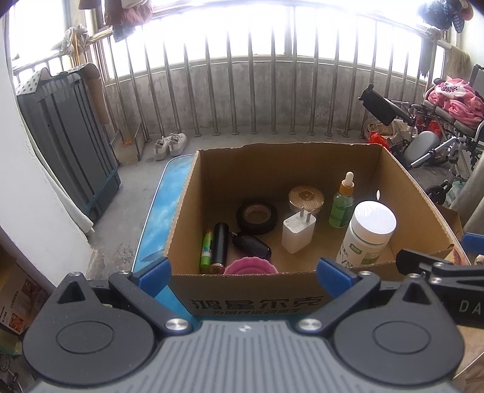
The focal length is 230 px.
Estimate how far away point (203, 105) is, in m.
1.617
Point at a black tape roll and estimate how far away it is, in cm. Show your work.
Location: (261, 225)
Opposite edges: (236, 217), (277, 217)
Apparent size = 277 - 236 = 41 px
Physical size ≈ 6.6 cm
Depth = focal length · physical size / apparent size = 230 · 6.6 / 41 = 37.0 cm
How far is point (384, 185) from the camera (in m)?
0.328
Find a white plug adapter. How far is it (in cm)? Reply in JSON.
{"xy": [298, 228], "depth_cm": 29.7}
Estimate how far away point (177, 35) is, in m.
1.211
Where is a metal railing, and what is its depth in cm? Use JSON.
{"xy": [96, 53], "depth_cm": 125.8}
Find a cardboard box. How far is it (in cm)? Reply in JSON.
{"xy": [224, 178], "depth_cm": 37.6}
